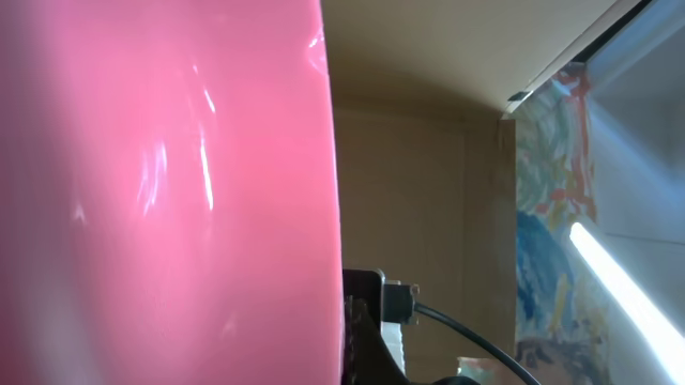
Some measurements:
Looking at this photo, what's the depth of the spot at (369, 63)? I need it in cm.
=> 78.8 cm.
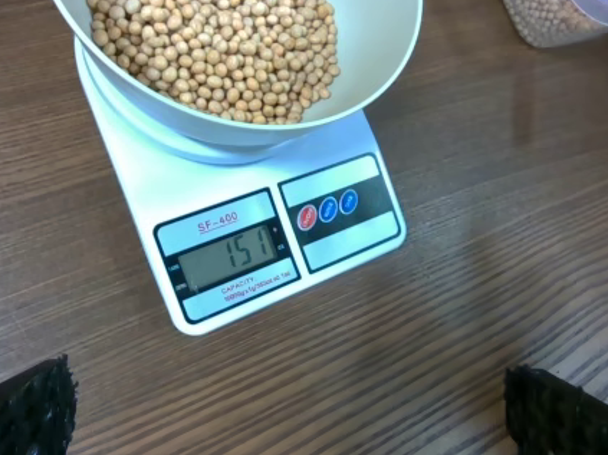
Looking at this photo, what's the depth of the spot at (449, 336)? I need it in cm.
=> 30.9 cm.
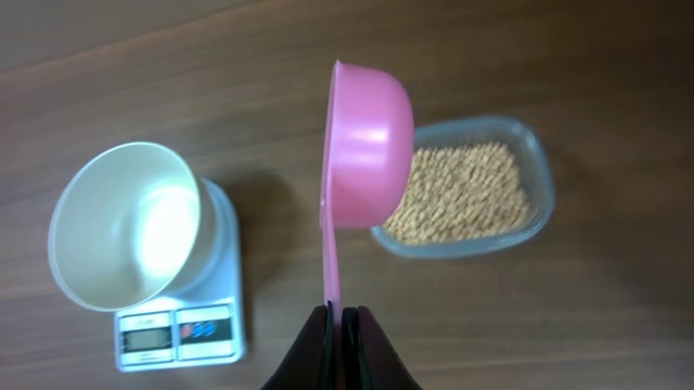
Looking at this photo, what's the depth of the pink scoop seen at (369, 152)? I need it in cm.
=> 12.1 cm.
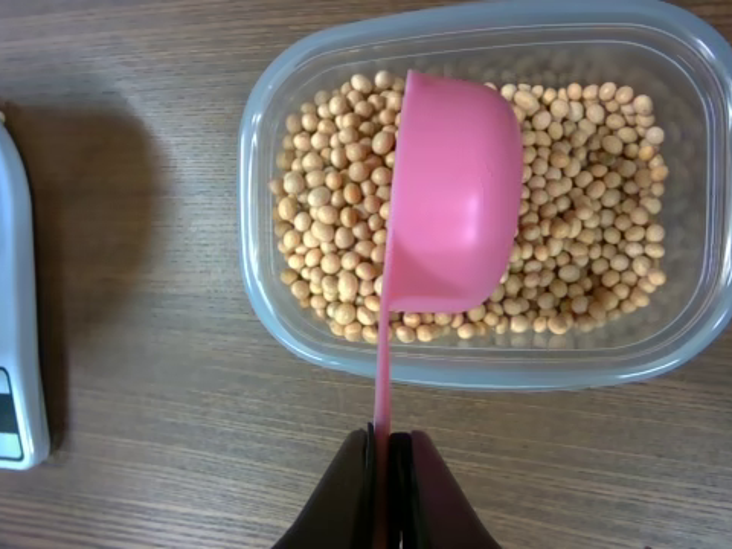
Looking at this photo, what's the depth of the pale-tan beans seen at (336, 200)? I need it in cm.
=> 17.1 cm.
